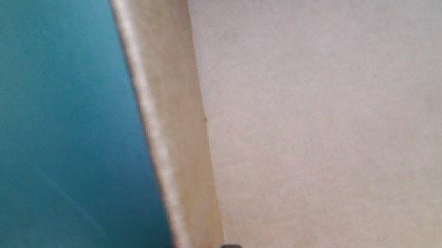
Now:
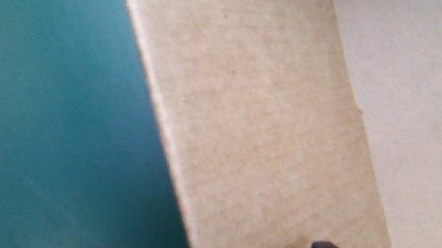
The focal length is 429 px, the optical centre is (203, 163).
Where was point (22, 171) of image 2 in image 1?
[30, 160]
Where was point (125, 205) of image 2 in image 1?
[118, 189]
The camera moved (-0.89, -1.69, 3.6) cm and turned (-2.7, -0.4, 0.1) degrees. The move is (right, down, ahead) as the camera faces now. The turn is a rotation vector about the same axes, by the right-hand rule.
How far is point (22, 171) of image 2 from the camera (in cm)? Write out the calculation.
In image 1: (30, 160)
Lens distortion: small
Without the rotation = (30, 160) rotated by (2.7, 0.4, -0.1) degrees = (33, 140)
Parallax in y = 140 - 171 = -31 px
Pixels from centre = 140 - 163 = -23 px
Depth = (focal length * move down - pixels from centre * move ahead) / parallax = (429 * (-1.69) - (-23) * 3.6) / (-31) = (-725.01 - (-82.8)) / (-31) = -642.21 / (-31) = 20.7 cm
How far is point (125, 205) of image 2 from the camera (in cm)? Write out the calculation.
In image 1: (118, 189)
Lens distortion: small
Without the rotation = (118, 189) rotated by (2.7, 0.4, -0.1) degrees = (121, 169)
Parallax in y = 169 - 205 = -36 px
Pixels from centre = 169 - 163 = 6 px
Depth = (focal length * move down - pixels from centre * move ahead) / parallax = (429 * (-1.69) - 6 * 3.6) / (-36) = (-725.01 - 21.6) / (-36) = -746.61 / (-36) = 20.7 cm
